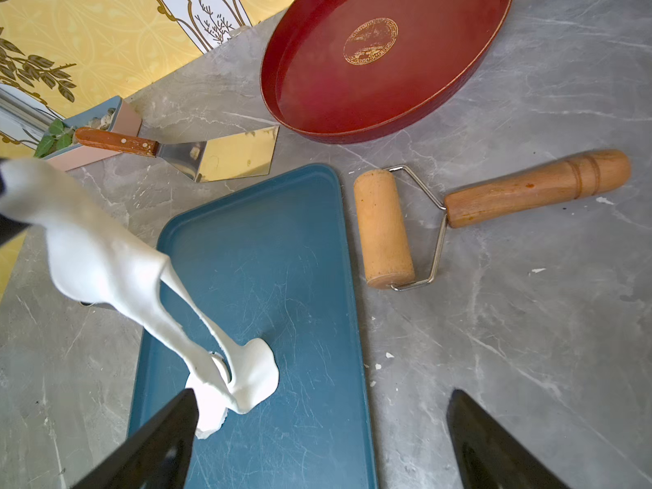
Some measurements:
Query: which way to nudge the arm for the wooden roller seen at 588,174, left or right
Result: Right.
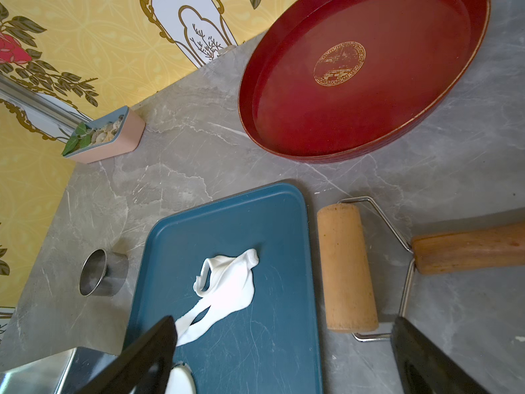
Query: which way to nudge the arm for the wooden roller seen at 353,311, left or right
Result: Right.
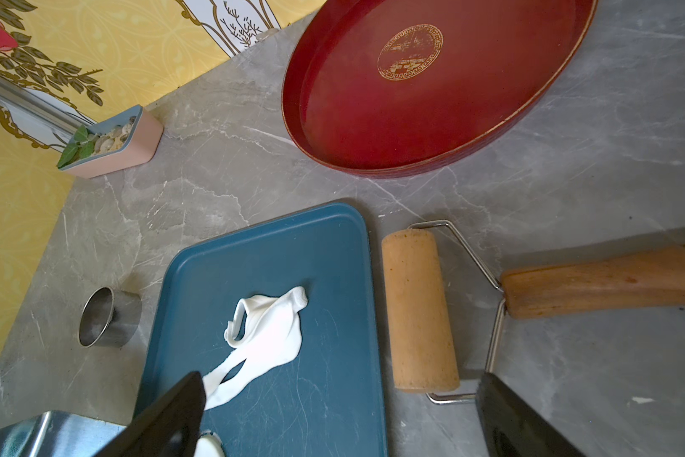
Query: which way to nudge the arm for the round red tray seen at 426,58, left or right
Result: Right.
